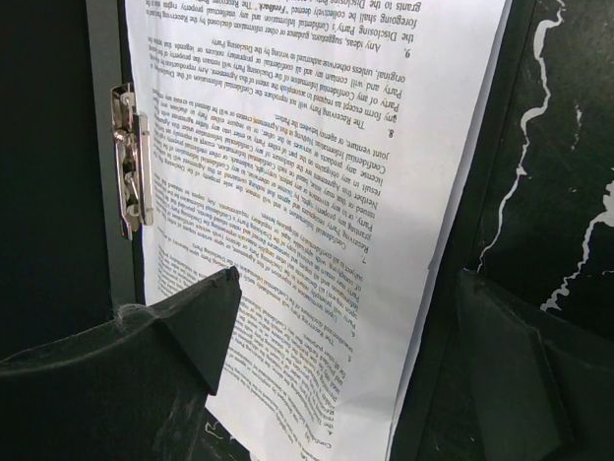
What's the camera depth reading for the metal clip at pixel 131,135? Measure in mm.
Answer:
260 millimetres.
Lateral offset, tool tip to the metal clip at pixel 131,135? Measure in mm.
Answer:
Left 136 millimetres.
